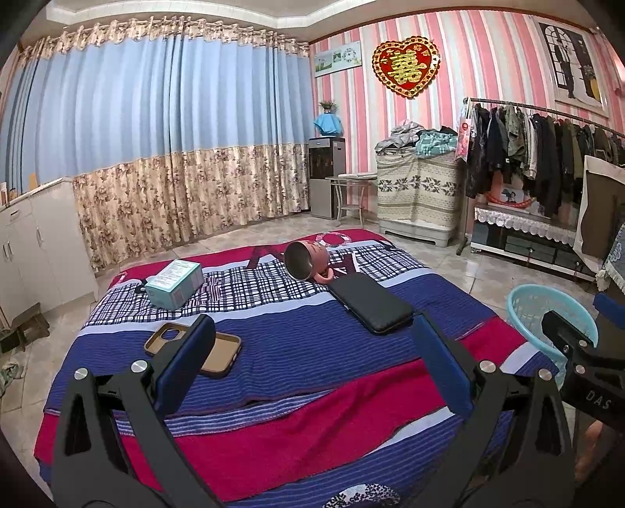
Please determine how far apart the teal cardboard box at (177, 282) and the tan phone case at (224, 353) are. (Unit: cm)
17.5 centimetres.

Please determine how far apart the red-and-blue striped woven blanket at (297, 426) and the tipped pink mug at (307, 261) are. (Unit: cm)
30.7 centimetres.

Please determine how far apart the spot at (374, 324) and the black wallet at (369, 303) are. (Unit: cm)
4.8 centimetres.

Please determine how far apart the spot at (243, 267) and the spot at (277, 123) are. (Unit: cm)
265.5 centimetres.

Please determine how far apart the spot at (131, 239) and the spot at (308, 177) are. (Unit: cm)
227.4 centimetres.

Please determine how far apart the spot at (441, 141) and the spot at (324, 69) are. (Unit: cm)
203.0 centimetres.

